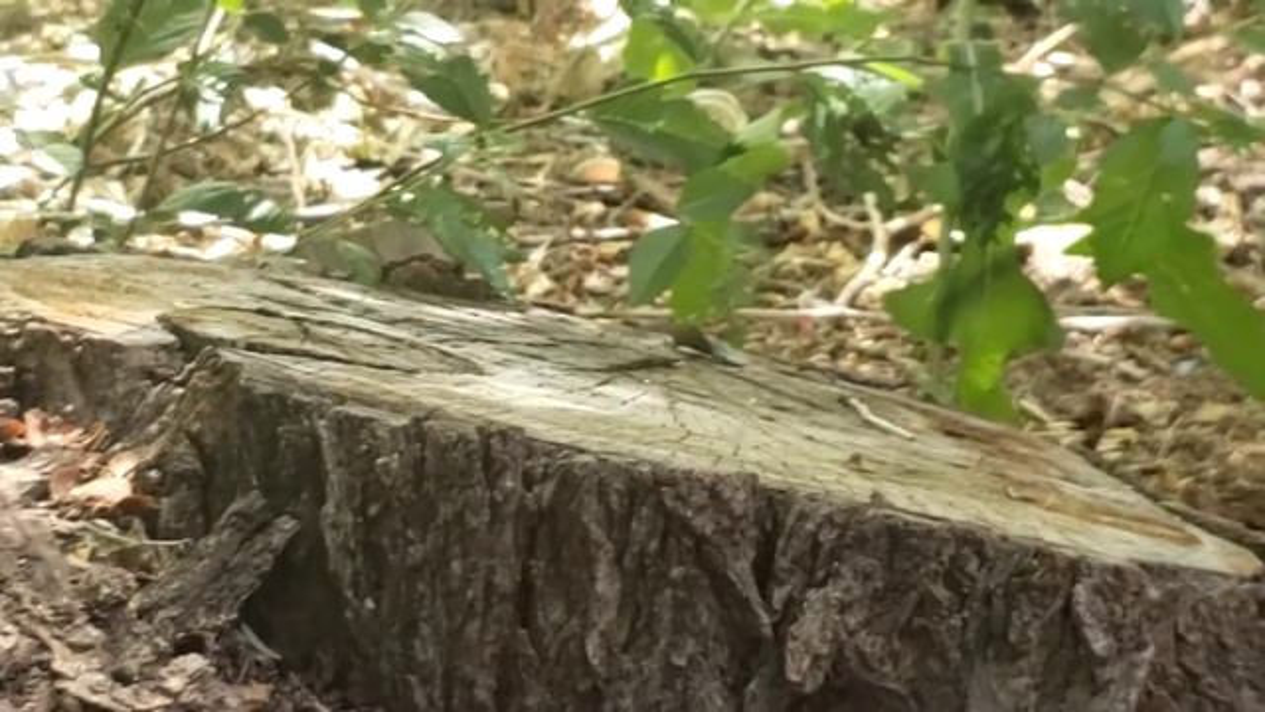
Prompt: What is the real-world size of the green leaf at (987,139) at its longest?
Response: Around 80 millimeters

